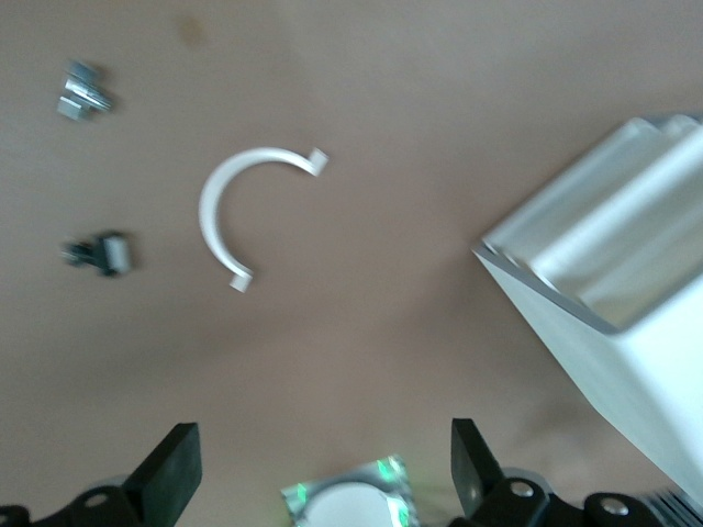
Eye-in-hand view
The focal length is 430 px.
The move that takes the tool tip to the white curved hook, in its own frame, is 11.8 cm to the left, 15.9 cm up and 34.8 cm forward.
